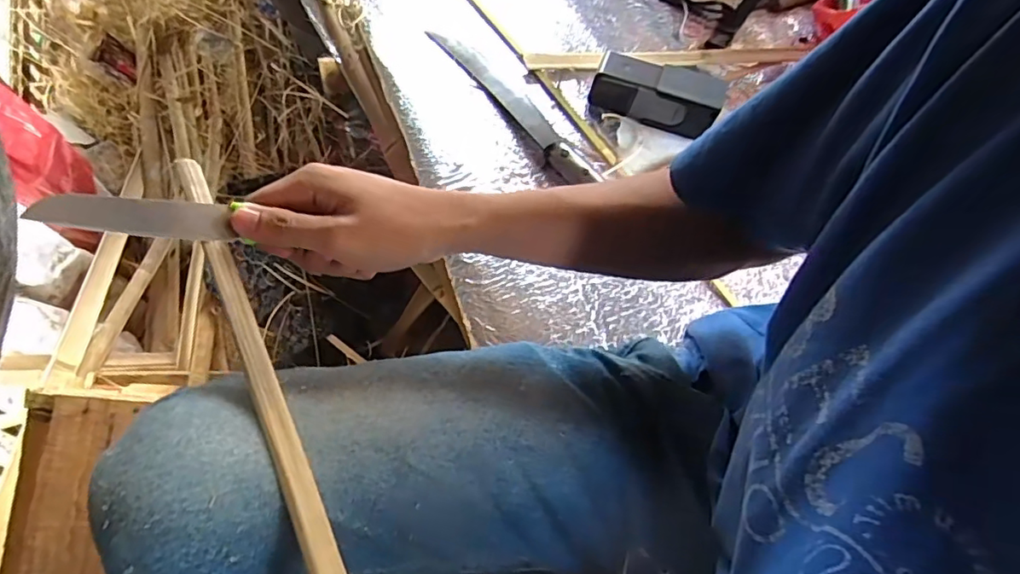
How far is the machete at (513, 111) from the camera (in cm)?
71.5
